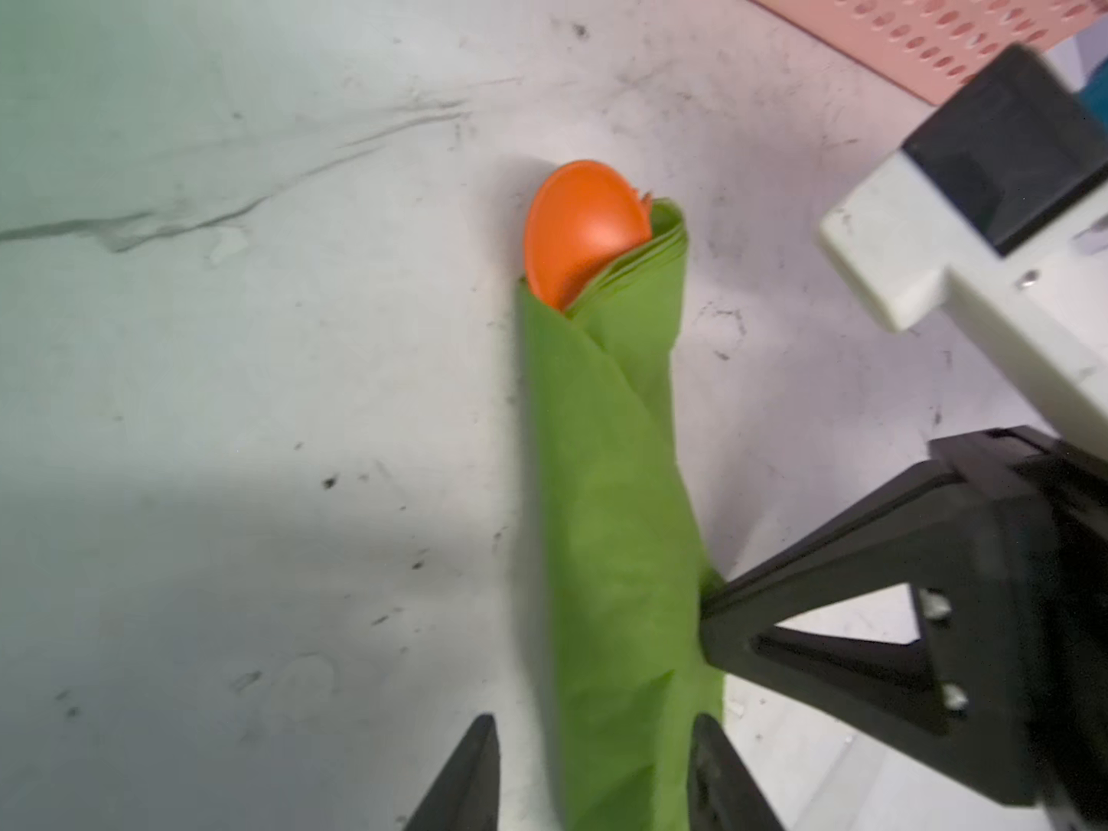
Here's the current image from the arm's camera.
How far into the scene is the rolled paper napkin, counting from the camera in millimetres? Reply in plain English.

I'd estimate 132 mm.

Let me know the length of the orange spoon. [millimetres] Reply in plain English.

Around 39 mm, longest side.

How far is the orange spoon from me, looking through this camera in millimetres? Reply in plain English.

Depth: 142 mm.

